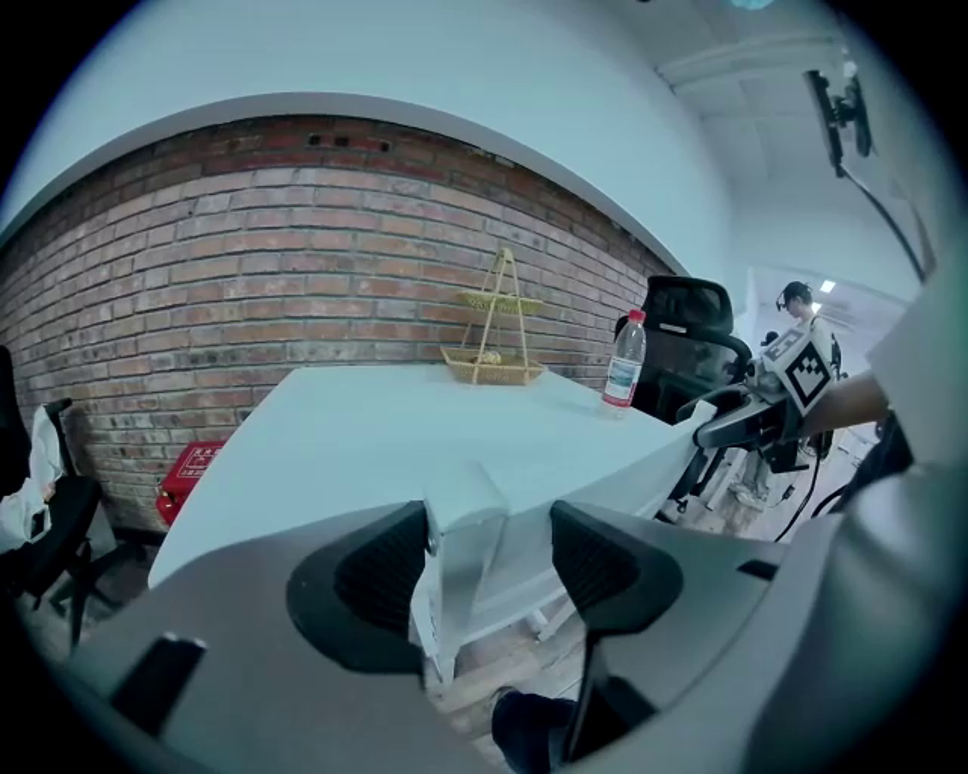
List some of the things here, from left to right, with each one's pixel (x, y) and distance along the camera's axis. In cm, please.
1. two-tier wicker basket: [480, 365], 50.6 cm
2. plastic water bottle: [626, 362], 40.3 cm

